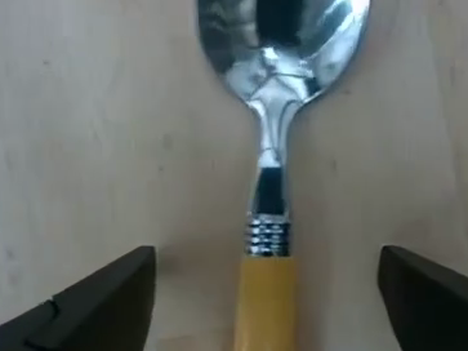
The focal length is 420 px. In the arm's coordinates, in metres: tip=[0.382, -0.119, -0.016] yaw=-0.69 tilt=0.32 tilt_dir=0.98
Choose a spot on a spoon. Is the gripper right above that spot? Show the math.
Spoon: pixel (282, 0)
Where the gripper would land: (271, 262)
Gap right in the picture ≈ 0.003 m
Gap up in the picture ≈ 0.064 m
Picture right, in the arm's axes = (cos(yaw), sin(yaw)) = (cos(-0.69), sin(-0.69)) = (0.771, -0.637)
Picture up, in the arm's axes = (-sin(yaw), cos(yaw)) = (0.637, 0.771)
Move = gap right × picture right + gap up × picture up = 0.003 × (0.771, -0.637) + 0.064 × (0.637, 0.771) = (0.043, 0.047) m
Target = tip + move = (0.382, -0.119) + (0.043, 0.047) = (0.425, -0.072) m
Length of the move = √(0.043² + 0.047²) = 0.064 m
Lined up (within 0.02 m)? 0.064 ≥ 0.02, so no
